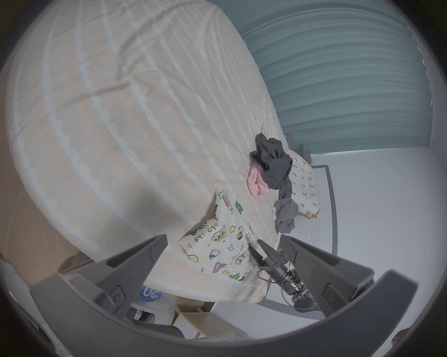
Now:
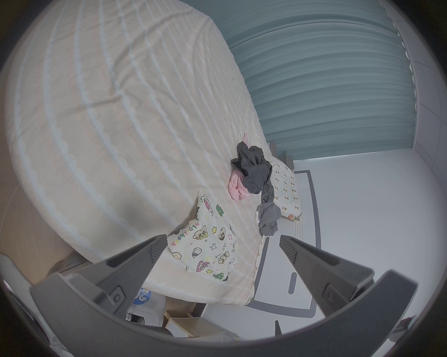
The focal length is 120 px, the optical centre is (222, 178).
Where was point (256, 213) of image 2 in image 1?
[273, 209]
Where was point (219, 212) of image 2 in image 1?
[238, 209]
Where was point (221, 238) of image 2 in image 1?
[239, 238]
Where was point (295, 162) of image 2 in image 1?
[312, 156]
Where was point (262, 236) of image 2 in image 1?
[277, 233]
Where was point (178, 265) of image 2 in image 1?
[194, 267]
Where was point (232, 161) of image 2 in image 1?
[251, 154]
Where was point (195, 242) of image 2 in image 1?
[213, 244]
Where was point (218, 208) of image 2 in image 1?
[237, 205]
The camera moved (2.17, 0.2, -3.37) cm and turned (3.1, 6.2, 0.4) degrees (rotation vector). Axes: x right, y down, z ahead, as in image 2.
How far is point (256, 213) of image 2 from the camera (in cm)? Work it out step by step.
Match in image 1: (273, 209)
Lens distortion: small
Without the rotation = (273, 209) rotated by (-3.1, -6.2, -0.4) degrees = (259, 214)
Shift in x = 259 - 256 = 3 px, too small to triangulate
Depth by eye ≈ 79.2 cm
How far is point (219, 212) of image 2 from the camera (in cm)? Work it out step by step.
Match in image 1: (238, 209)
Lens distortion: small
Without the rotation = (238, 209) rotated by (-3.1, -6.2, -0.4) degrees = (225, 216)
Shift in x = 225 - 219 = 6 px, too small to triangulate
Depth by eye ≈ 38.4 cm
